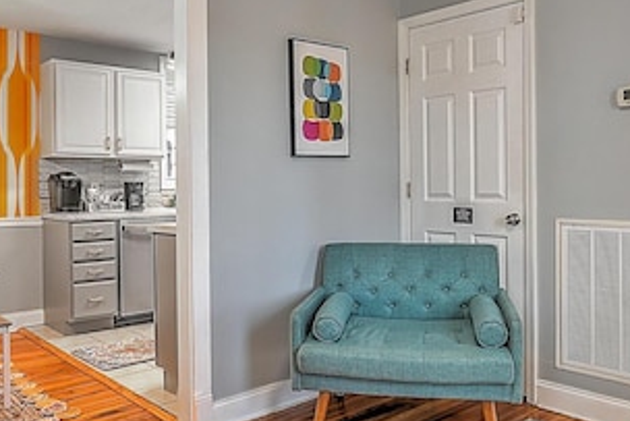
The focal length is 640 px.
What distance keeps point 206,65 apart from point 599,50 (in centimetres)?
185

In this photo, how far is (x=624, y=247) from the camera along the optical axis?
2938 mm

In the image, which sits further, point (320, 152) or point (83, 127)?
point (83, 127)

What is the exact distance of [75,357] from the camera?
4.33 metres

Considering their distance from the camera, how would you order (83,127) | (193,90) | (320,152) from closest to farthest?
(193,90), (320,152), (83,127)

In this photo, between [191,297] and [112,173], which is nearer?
[191,297]

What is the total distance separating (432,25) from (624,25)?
112 cm

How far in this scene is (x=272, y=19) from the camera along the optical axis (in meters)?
3.25

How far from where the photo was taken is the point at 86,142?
5.34 meters

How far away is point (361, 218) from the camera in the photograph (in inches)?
146

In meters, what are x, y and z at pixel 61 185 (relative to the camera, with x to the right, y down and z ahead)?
(-2.10, -0.21, 5.33)

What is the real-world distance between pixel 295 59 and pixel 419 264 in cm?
124

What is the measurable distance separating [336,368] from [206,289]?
0.72m

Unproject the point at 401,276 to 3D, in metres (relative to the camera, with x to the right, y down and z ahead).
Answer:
(0.44, 0.34, 3.30)

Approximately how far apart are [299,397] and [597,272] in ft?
5.36

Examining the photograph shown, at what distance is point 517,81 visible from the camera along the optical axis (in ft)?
10.8

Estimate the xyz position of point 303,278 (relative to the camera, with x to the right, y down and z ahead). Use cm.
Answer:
(-6, 36, 344)

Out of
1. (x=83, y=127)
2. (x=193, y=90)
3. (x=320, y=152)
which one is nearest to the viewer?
(x=193, y=90)

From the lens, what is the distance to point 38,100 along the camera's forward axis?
17.7ft

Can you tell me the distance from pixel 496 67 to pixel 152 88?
11.1 ft

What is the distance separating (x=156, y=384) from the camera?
374 centimetres

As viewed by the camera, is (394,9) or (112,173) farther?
(112,173)

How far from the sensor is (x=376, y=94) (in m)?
3.77
